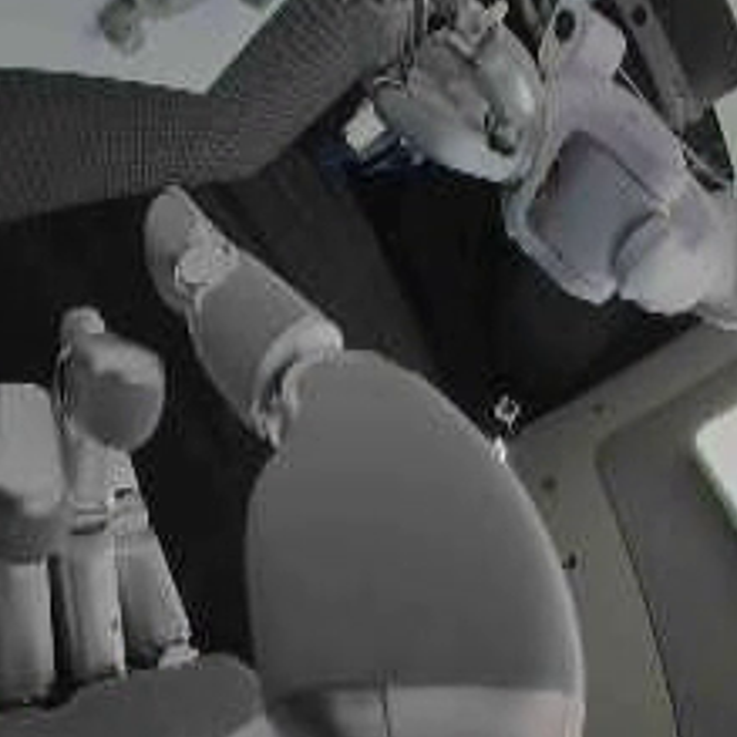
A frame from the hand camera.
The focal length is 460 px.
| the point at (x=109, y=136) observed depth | 0.285 m. |
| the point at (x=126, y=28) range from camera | 0.179 m. |
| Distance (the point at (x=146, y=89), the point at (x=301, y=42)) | 0.190 m. |
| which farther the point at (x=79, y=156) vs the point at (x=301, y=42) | The point at (x=301, y=42). |
